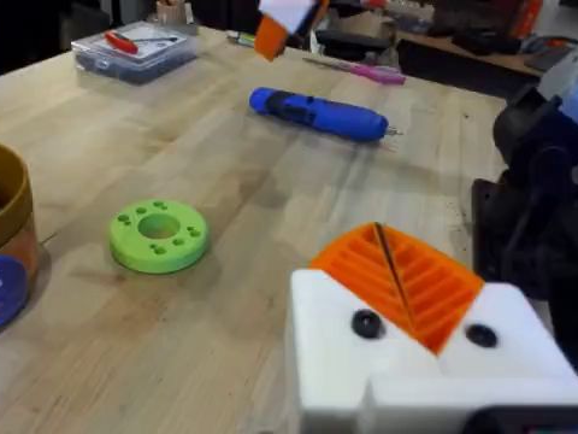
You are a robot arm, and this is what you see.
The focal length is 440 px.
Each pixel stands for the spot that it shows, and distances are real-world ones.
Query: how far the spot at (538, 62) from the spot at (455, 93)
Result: 1.042 m
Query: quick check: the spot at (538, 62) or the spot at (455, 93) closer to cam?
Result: the spot at (455, 93)
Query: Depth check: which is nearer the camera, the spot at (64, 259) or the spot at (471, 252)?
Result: the spot at (64, 259)
